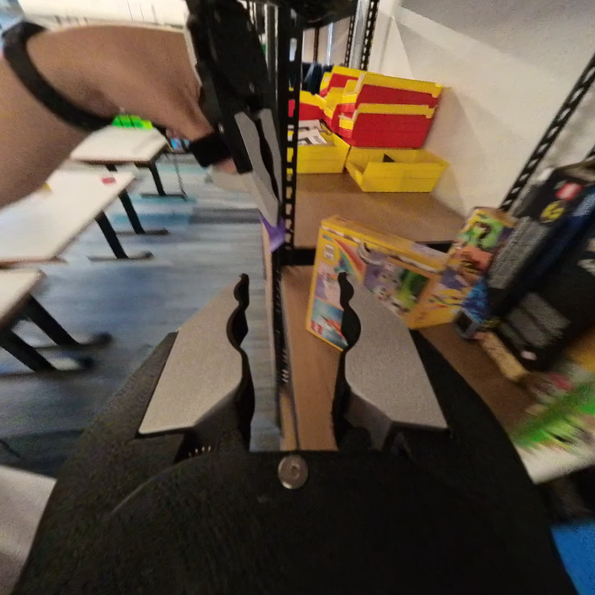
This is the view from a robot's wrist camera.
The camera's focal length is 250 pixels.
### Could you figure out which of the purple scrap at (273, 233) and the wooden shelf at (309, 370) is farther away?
The wooden shelf

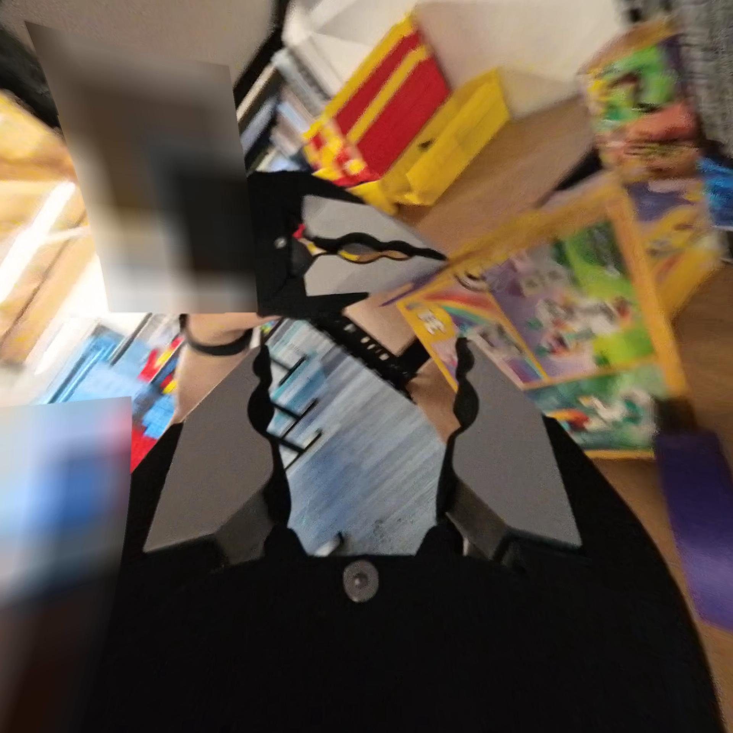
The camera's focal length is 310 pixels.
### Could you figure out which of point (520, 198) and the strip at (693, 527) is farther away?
Point (520, 198)

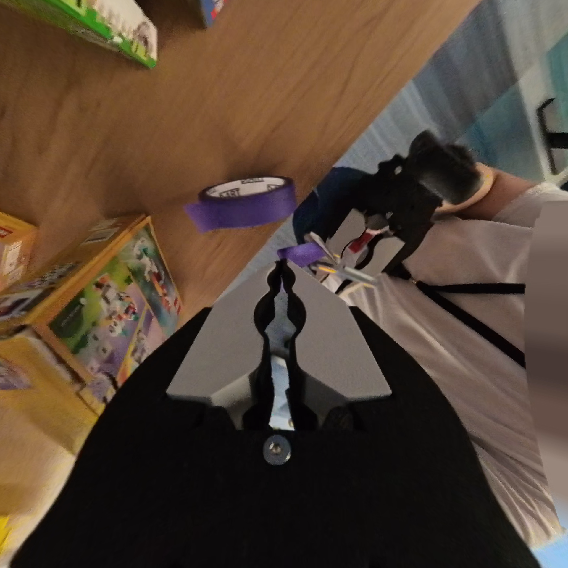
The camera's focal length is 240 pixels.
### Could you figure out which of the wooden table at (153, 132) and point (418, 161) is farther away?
The wooden table at (153, 132)

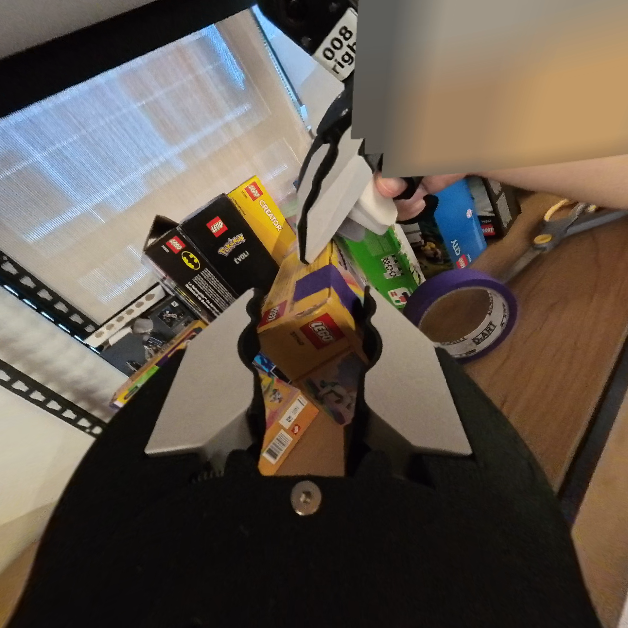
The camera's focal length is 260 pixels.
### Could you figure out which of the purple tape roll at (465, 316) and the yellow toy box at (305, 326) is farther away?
The purple tape roll

